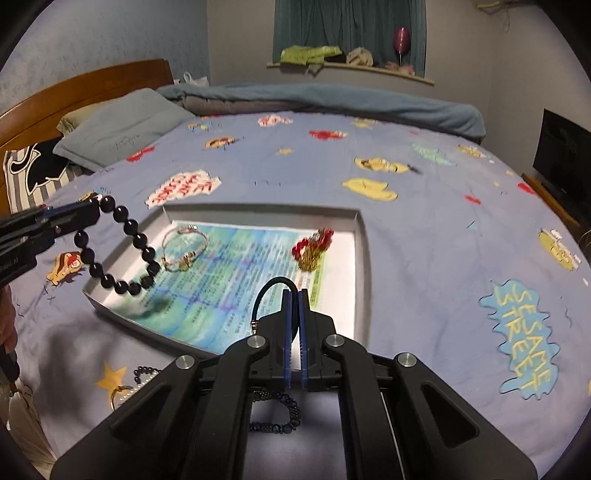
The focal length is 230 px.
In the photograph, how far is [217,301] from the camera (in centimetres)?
21.1

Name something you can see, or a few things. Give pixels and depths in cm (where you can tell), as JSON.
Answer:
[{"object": "thin wire bracelet", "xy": [185, 247]}, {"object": "shallow white box", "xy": [360, 236]}, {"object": "blue cartoon-print cover", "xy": [425, 259], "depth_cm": 23.5}, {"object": "dark beaded bracelet", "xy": [284, 417]}, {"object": "gold ring", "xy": [122, 395]}, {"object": "thin black cord bracelet", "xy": [268, 292]}]

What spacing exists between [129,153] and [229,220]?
663 mm

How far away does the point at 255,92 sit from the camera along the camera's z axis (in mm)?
974

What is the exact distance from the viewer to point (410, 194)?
356 millimetres

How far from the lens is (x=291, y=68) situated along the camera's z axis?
170.2 cm

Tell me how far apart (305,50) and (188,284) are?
7.432ft

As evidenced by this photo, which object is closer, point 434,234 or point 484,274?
point 484,274

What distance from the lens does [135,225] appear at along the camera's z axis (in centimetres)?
16.2

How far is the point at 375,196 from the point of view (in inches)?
13.77

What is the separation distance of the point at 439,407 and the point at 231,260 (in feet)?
0.79

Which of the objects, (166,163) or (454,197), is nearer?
(454,197)

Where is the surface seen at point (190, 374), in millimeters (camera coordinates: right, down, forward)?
(-33, 43, 59)

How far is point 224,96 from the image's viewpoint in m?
0.99

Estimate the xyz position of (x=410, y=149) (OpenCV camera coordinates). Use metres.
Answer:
(0.346, -0.272, 0.564)

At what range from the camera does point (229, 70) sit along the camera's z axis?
1.79 metres

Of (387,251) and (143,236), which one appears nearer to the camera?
(143,236)

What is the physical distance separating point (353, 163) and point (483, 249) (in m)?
0.33
